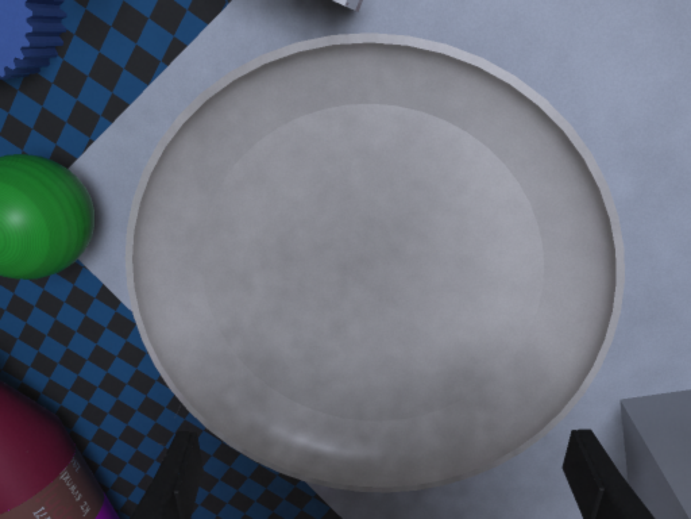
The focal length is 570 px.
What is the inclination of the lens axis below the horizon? Approx. 68 deg.
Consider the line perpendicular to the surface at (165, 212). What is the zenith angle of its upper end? Approx. 35 deg.
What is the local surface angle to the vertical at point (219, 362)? Approx. 67 deg.
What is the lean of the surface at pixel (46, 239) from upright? Approx. 41 deg.
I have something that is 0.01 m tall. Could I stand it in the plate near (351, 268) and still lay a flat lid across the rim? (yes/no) Yes.
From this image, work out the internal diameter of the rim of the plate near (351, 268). Approx. 0.20 m.
